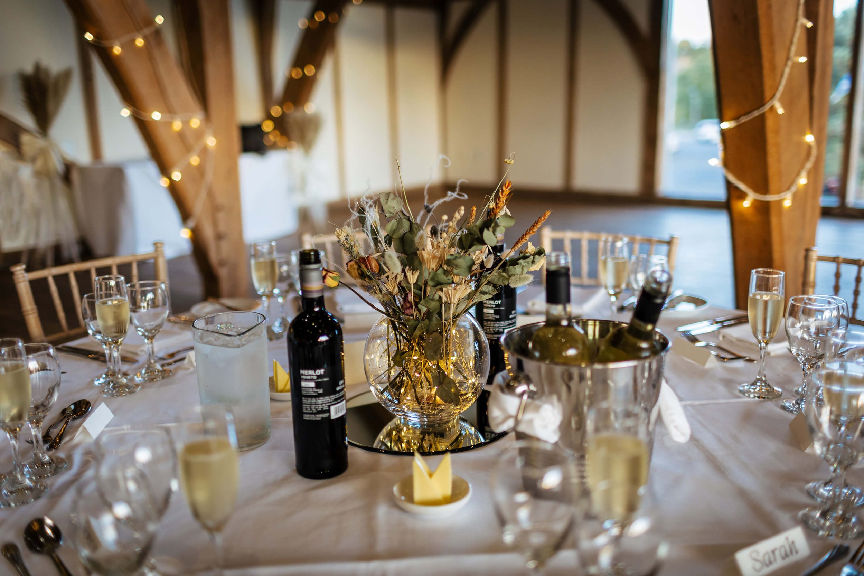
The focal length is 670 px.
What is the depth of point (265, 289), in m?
1.901
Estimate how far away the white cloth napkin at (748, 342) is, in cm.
170.1
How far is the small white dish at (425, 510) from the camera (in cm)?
98.8
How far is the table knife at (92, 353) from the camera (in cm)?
172.0
